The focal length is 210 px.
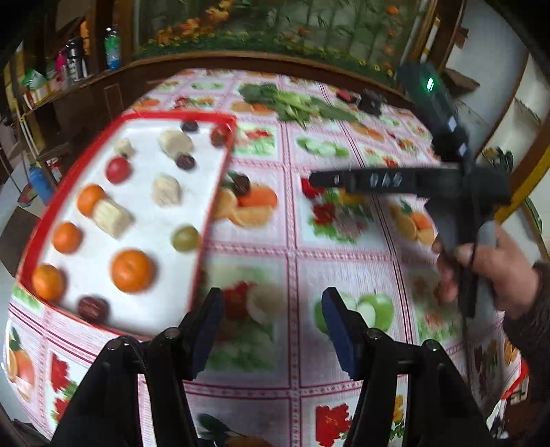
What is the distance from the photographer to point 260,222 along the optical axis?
20.8cm

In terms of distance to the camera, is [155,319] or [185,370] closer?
[185,370]

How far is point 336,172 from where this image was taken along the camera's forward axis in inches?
6.71

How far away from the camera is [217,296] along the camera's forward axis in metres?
0.107

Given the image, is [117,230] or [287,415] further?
[117,230]

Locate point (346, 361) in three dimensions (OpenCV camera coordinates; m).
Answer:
(0.031, 0.052, 0.073)

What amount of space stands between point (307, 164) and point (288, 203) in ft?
0.262

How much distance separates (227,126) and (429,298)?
33.4cm

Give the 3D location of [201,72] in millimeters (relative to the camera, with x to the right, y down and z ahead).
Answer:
(-206, -482, 455)

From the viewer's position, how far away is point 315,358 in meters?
0.146

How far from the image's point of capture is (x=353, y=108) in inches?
18.08

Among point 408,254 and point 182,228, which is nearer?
point 182,228

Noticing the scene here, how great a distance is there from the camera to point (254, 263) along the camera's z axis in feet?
0.603

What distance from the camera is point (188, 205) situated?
202mm

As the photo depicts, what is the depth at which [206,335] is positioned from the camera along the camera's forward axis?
3.29 inches

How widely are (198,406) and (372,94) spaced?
66.5cm

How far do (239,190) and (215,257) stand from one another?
0.247 feet
